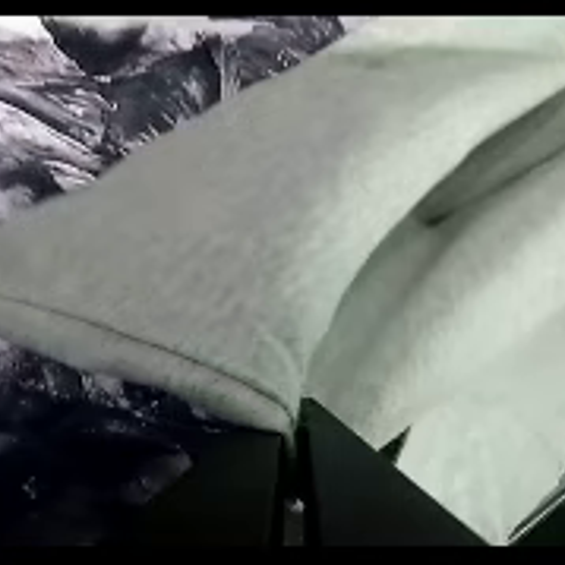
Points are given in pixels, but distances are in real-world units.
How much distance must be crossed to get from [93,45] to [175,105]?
0.127ft

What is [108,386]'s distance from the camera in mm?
296

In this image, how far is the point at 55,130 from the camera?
10.03 inches

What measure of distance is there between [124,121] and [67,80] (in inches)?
1.01

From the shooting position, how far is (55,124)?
0.834 ft

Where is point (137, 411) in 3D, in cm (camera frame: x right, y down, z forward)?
(-5.9, 5.3, 30.9)

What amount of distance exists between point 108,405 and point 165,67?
0.431ft

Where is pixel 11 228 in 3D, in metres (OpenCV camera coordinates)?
(-0.089, -0.018, 0.249)

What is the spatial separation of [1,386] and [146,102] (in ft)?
0.373

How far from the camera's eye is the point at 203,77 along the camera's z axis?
29.0 cm

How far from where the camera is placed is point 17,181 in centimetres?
25.0

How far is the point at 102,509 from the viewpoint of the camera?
0.310 m

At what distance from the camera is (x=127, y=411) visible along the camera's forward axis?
306mm

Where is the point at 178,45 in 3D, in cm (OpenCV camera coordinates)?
(-3.8, -8.7, 27.9)

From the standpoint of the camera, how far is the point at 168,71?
27.9 centimetres

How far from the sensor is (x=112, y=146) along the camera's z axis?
271 mm

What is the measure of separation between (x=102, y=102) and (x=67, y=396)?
0.109 m

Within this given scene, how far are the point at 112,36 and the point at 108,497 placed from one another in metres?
0.180
